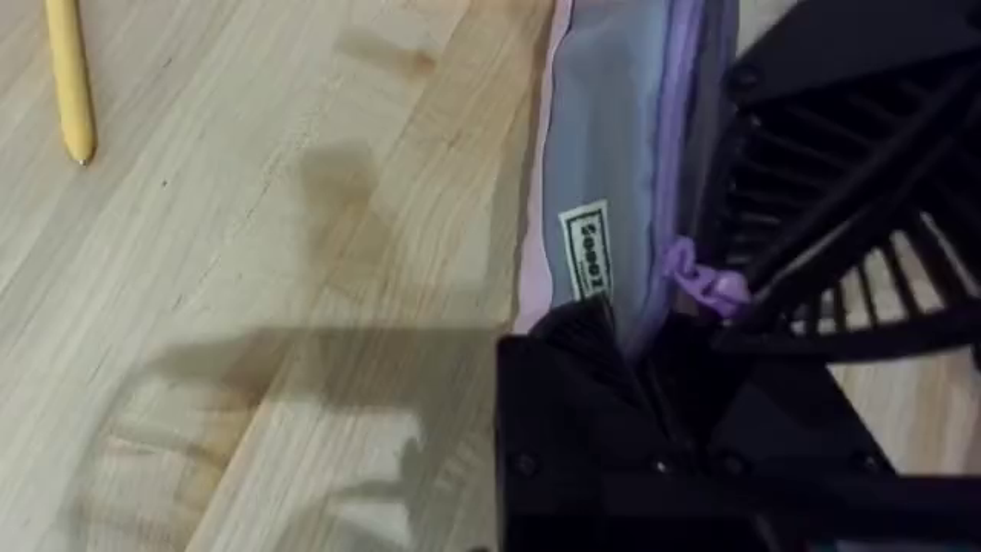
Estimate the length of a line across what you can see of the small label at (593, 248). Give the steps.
True size ≈ 1.5 cm
Edge pixels: (568, 254), (608, 246)
Size in the image = sqrt((608 - 568)^2 + (254 - 246)^2) = 41 px
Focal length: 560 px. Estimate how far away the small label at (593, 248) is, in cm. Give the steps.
Distance = focal length * true size / size in the image = 560 * 1.5 / 41 = 20.5 cm
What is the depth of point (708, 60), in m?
0.194
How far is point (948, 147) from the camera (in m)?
0.116
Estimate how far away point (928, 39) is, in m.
0.119
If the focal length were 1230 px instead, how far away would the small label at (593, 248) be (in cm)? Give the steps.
Distance = focal length * true size / size in the image = 1230 * 1.5 / 41 = 45.0 cm
